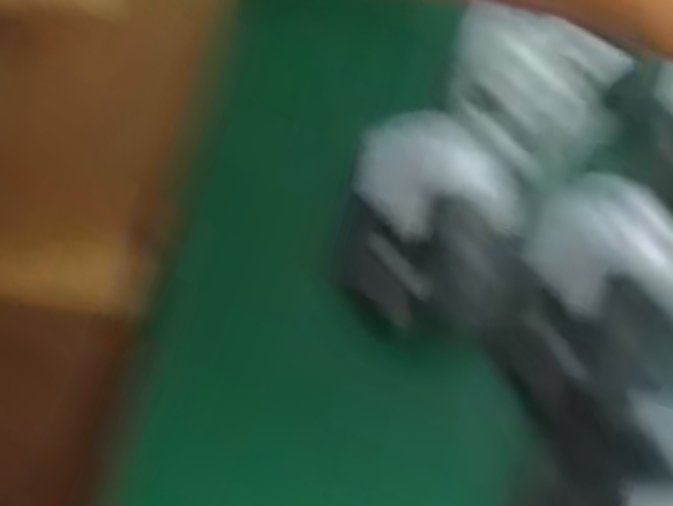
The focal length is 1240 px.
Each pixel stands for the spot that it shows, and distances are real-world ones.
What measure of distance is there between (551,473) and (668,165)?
0.515 ft

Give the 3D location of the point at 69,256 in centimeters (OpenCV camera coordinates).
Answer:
(-15.0, 0.2, 71.1)

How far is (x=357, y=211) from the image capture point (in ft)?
1.693

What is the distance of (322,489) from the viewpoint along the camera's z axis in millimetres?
460

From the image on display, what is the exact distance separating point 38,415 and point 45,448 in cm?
3.5

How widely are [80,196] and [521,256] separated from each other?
0.918 feet

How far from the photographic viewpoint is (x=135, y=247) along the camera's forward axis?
67.2cm

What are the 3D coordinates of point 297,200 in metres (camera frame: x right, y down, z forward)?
(-0.019, -0.026, 0.604)

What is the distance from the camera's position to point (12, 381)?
0.848 metres

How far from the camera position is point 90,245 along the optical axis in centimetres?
69.3

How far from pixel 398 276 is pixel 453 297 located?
0.082ft

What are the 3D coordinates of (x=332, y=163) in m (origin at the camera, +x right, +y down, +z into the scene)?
(-0.002, -0.043, 0.590)

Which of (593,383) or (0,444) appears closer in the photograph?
(593,383)

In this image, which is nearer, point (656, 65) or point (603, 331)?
point (603, 331)

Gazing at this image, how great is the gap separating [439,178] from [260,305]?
15.6 centimetres

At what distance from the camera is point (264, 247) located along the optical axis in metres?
0.620

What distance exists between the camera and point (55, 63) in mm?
622

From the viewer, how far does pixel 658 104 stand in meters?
0.529

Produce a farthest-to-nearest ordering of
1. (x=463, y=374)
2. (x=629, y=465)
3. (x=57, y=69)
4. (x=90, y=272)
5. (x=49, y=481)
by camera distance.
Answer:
(x=49, y=481), (x=90, y=272), (x=57, y=69), (x=463, y=374), (x=629, y=465)

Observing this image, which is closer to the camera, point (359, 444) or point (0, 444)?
point (359, 444)

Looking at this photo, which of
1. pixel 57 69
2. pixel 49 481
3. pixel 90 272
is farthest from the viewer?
pixel 49 481

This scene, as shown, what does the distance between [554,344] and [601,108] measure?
0.129 m

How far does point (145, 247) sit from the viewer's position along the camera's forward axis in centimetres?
66.9
